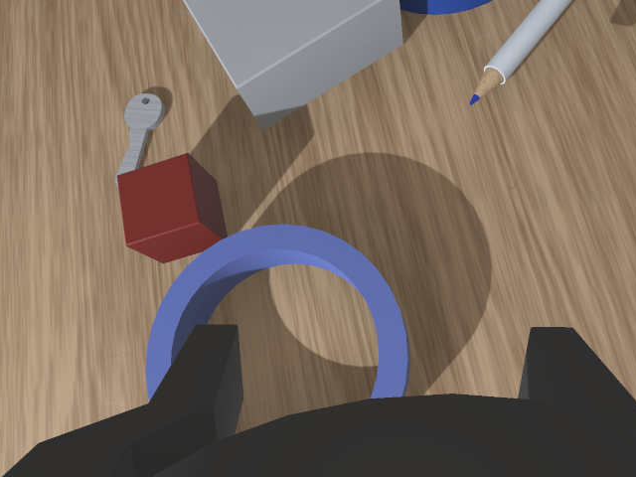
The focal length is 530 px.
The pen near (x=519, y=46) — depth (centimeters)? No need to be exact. 22 cm.
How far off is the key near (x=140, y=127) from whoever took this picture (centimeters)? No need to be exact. 25 cm.
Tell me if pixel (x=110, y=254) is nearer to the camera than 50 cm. Yep.
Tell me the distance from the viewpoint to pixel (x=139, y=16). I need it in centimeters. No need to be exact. 28 cm.
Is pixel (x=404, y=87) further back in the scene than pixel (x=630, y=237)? Yep.
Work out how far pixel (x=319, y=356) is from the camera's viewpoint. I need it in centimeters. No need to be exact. 21 cm.
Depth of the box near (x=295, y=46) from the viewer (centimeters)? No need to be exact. 21 cm.
